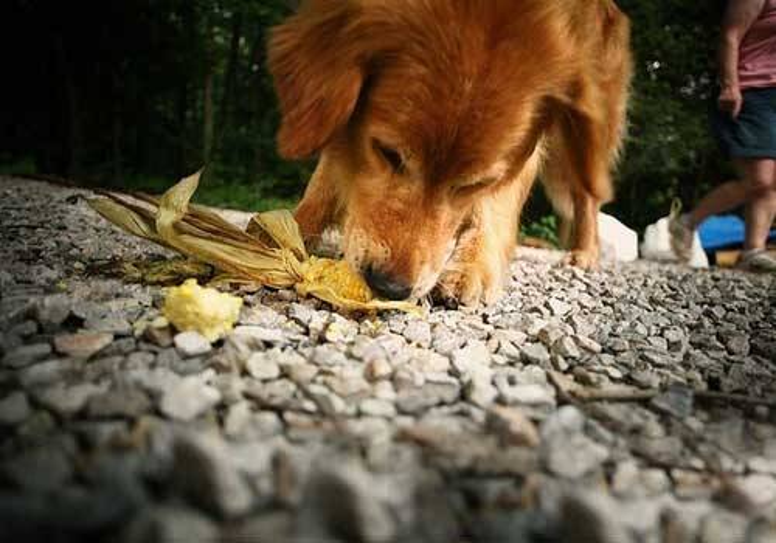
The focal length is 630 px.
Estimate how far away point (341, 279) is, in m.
0.485
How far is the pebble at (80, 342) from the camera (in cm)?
33.1
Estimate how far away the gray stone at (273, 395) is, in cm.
30.6
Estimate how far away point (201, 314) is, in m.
0.358
